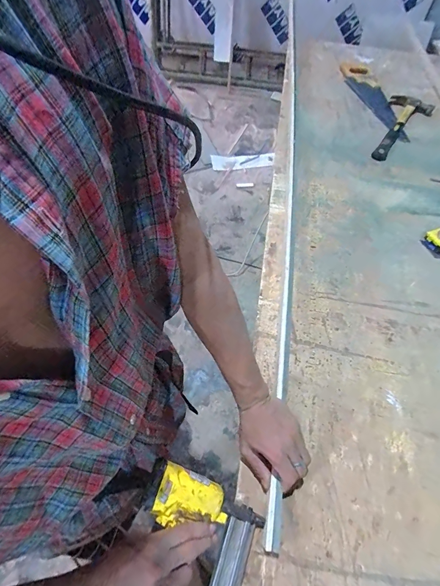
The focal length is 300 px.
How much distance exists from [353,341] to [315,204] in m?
0.372

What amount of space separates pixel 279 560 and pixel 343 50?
5.215 feet

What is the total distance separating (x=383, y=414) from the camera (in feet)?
1.734

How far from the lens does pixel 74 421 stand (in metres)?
0.248

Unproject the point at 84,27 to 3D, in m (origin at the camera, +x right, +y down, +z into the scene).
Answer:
(-0.075, -0.147, 0.167)

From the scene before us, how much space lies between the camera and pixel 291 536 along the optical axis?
447mm

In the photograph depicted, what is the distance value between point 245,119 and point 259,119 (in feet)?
0.459

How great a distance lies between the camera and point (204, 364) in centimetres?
138.5

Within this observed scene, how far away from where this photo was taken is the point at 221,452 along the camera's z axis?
1217 millimetres

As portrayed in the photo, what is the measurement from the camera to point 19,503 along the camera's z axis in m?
0.251

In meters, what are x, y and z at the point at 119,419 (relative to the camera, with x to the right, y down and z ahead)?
(-0.094, 0.119, 0.285)

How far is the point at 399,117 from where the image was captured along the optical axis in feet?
3.371

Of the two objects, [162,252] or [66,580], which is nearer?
[162,252]

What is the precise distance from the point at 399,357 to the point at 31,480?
1.966 ft

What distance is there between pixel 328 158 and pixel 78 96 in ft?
2.717

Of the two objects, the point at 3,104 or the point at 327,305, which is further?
the point at 327,305

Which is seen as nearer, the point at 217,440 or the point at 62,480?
the point at 62,480

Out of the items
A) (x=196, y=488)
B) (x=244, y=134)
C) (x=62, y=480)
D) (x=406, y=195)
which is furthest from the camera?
(x=244, y=134)

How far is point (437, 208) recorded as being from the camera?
2.519ft

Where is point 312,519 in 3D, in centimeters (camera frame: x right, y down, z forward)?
(14.0, 34.3, 45.8)

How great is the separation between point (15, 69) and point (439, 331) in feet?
2.418

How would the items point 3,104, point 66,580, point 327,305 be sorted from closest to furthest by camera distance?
point 3,104
point 66,580
point 327,305

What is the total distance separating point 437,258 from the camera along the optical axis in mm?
698
